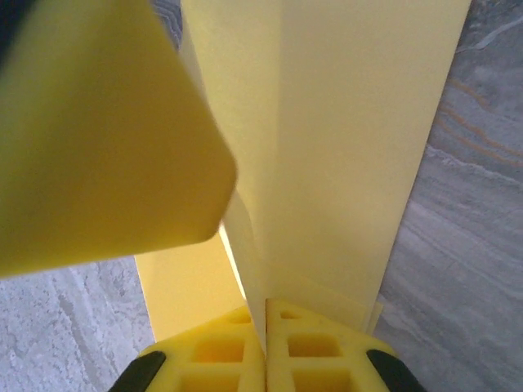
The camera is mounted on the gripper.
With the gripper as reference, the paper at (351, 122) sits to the right.
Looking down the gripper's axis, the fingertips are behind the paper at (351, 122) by 3.0 centimeters.
